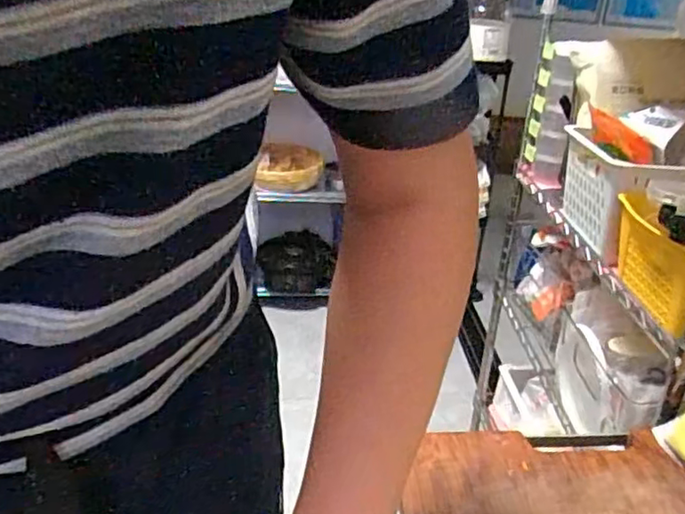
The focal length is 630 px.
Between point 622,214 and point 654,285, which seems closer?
point 654,285

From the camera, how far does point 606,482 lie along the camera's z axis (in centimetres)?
49.6

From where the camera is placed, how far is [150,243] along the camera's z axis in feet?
0.934

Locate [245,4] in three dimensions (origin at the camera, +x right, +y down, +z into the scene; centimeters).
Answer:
(-3.6, -9.6, 25.3)

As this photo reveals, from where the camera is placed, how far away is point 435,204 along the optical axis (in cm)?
36.1

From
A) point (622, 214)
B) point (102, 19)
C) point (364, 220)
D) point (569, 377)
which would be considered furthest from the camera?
point (569, 377)

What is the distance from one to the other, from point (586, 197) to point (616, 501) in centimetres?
40.8

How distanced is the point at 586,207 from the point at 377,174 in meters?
0.494

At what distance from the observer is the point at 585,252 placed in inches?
30.48

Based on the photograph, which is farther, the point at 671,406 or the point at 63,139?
the point at 671,406

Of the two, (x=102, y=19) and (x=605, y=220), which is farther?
(x=605, y=220)

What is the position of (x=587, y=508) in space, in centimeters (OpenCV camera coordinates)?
(19.6, 20.1, 47.1)

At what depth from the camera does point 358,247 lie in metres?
0.375

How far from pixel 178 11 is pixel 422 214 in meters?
0.168

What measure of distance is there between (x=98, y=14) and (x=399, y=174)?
17.3cm

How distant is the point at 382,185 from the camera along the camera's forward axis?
36.5 centimetres

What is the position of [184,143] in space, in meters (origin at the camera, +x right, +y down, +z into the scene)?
(-0.064, -0.046, 0.271)

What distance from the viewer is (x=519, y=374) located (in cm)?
117.4

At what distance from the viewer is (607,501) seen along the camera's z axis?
0.476 metres

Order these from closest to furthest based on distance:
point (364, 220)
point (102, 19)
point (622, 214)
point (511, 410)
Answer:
point (102, 19) → point (364, 220) → point (622, 214) → point (511, 410)

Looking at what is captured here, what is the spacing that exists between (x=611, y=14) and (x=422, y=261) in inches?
35.92

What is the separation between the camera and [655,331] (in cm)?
60.4

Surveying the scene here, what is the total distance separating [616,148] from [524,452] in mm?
394
